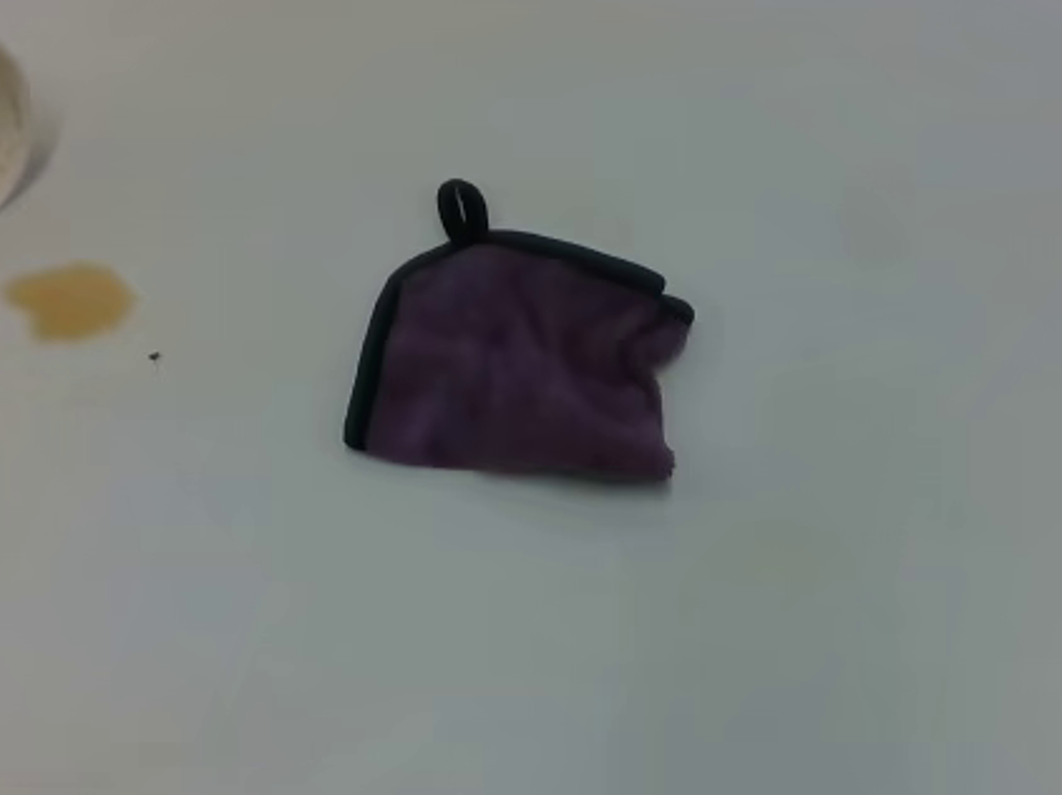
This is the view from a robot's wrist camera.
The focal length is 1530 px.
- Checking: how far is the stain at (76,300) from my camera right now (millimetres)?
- Around 591 mm.
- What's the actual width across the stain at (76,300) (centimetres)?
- Probably around 3.8 cm.
